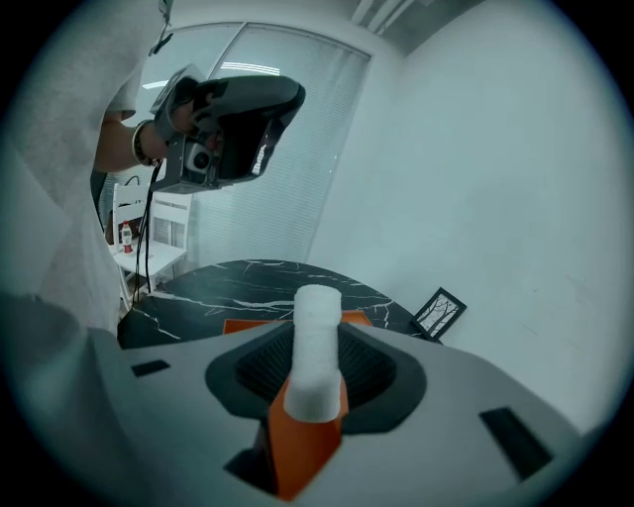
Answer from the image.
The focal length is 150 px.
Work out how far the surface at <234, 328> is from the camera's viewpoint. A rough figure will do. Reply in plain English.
Approximately 215 mm.
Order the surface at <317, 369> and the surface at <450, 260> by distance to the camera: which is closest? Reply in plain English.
Should be the surface at <317, 369>.
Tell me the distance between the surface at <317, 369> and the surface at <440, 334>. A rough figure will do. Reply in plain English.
About 515 mm, straight-line.
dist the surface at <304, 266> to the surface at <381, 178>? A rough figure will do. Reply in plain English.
Roughly 779 mm.
